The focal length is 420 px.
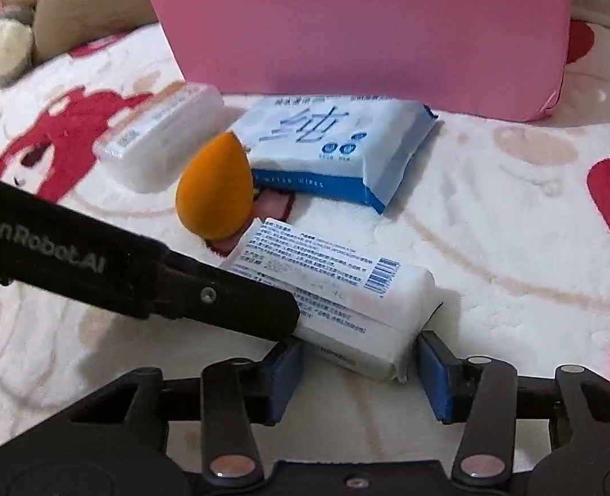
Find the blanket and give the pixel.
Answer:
[503,219]

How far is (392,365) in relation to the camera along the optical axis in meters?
0.114

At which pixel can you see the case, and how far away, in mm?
(162, 133), 265 mm

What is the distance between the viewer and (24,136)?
1.340ft

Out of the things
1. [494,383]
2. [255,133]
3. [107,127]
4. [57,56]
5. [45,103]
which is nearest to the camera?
[494,383]

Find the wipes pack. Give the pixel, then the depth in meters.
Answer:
[338, 139], 0.202 meters

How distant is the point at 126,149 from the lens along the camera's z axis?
0.824 ft

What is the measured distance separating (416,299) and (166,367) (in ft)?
0.354

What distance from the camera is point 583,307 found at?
0.434 ft

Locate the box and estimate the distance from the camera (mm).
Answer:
[361,20], 212 mm

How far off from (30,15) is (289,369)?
0.904 m

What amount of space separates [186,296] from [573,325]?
0.130 metres

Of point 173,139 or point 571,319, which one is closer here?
point 571,319

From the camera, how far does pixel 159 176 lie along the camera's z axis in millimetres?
265

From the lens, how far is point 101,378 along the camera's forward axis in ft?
0.565

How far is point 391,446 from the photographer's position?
0.125 metres

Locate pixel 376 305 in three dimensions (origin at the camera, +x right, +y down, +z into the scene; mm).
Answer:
(21, 17, 123)

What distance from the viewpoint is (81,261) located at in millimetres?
98

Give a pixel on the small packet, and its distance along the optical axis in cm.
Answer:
(344, 292), 12.9 cm

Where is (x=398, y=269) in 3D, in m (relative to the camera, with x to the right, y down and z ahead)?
(0.029, 0.007, 0.130)

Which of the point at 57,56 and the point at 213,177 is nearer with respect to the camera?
the point at 213,177

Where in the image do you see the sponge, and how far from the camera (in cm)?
(216, 190), 19.9 cm

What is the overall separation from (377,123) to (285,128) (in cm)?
5.4
